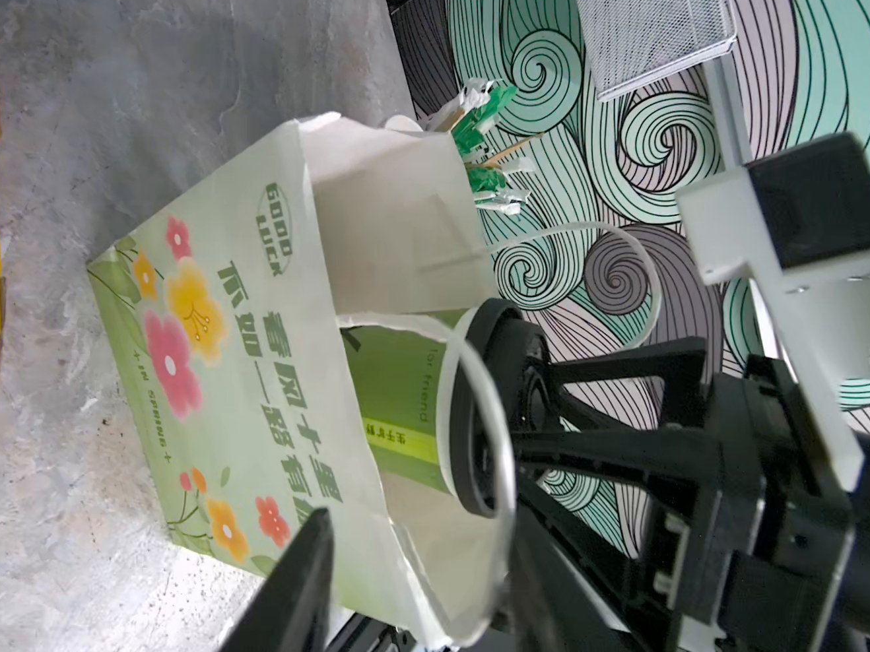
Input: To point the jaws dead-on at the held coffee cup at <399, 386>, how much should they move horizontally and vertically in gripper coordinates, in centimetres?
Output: Shift 0.8 centimetres left and 3.8 centimetres down.
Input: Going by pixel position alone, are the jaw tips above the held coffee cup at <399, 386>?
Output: No.
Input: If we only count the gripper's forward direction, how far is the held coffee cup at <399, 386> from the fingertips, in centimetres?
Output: It's 8.7 centimetres.
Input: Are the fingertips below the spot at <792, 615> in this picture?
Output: No.
